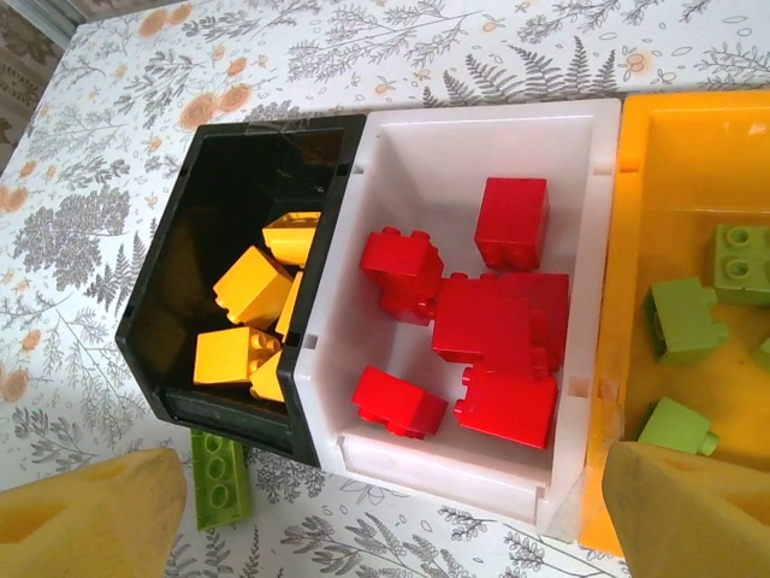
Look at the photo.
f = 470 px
Length of the white bin (longest side), in inches? Digits only.
Answer:
7.1
I want to know how far the white bin is from the camera. Measure in inches. Digits only.
Answer:
10.2
What's the white bin's width, in inches? Digits only.
Answer:
4.7
Please give distance of the white bin near [424, 165] from the square green brick near [739, 247]. Measure in inches. Digits only.
Answer:
6.1
